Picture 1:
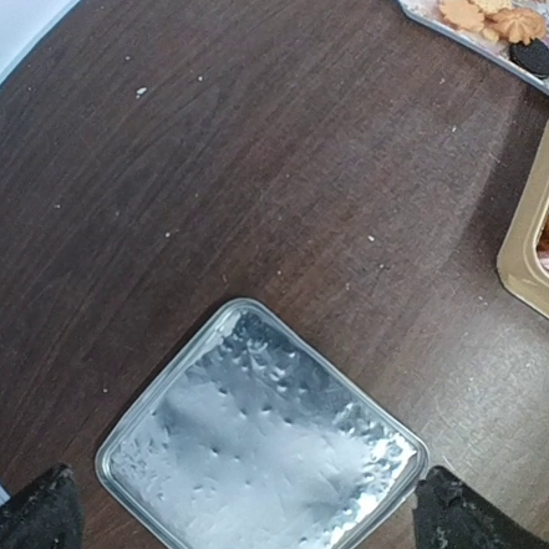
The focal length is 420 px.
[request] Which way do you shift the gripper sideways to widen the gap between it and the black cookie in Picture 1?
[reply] left
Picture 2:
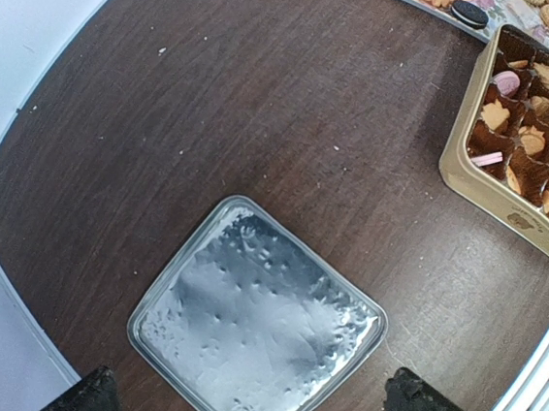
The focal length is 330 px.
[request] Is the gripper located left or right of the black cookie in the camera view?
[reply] left
